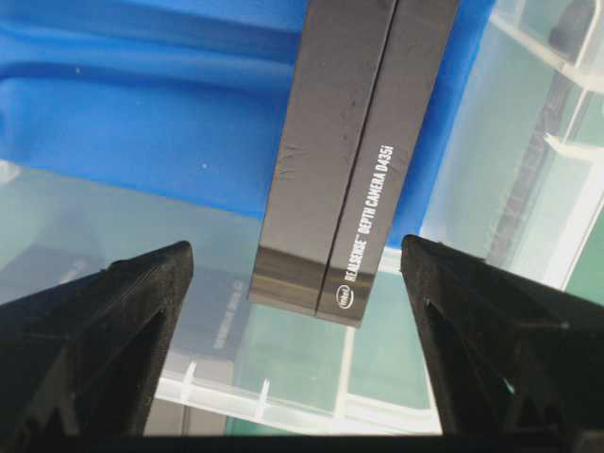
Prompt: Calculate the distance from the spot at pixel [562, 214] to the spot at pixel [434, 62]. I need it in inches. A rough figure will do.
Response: Approximately 3 inches

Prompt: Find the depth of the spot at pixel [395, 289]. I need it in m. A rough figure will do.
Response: Approximately 0.34 metres

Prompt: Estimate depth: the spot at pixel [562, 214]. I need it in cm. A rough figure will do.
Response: Approximately 20 centimetres

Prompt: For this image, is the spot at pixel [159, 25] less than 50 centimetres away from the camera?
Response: Yes

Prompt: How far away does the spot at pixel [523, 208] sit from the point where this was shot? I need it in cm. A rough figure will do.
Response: Approximately 20 centimetres

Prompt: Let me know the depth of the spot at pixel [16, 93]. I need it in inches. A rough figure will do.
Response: Approximately 13 inches

